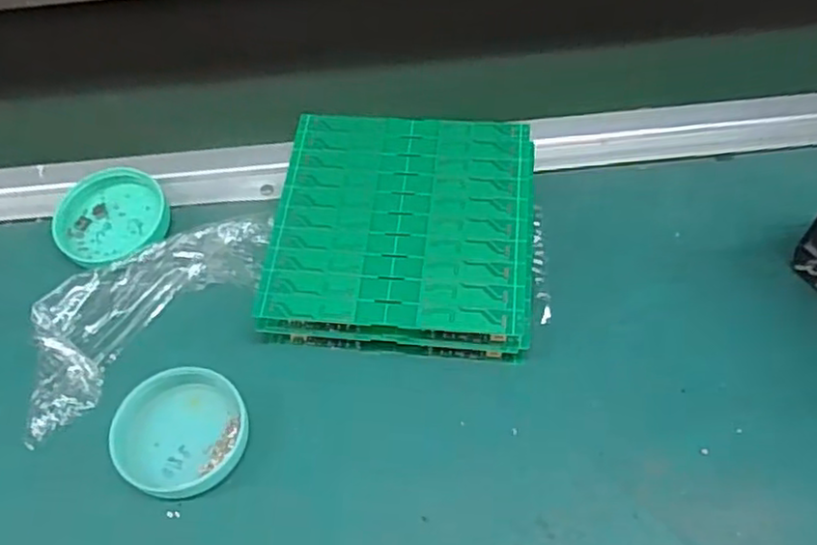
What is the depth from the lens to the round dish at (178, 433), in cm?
33.2
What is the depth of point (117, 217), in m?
0.396
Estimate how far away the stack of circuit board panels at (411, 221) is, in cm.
37.6
